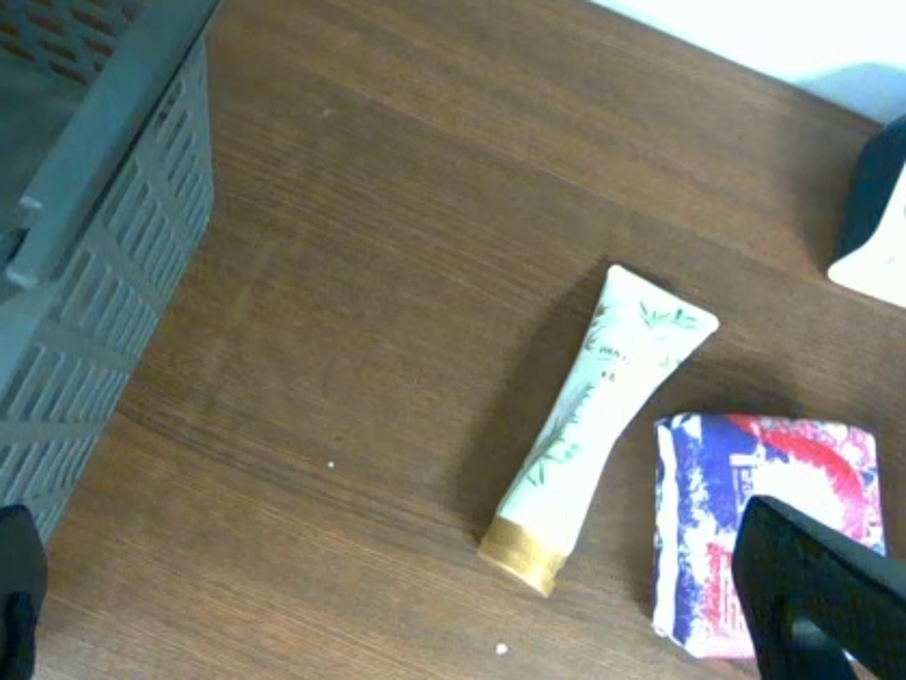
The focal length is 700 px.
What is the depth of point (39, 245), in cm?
19.2
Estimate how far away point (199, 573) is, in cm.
42.3
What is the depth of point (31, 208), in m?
0.195
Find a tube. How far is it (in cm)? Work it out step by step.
Position in the image: (648, 327)
Endpoints: (497, 563), (666, 292)
Span in the image = √((666 − 497)² + (563 − 292)²) = 319 px
Physical span ≈ 20.8 cm
Depth = focal length × physical span / span in the image = 700 × 20.8 / 319 = 45.6 cm
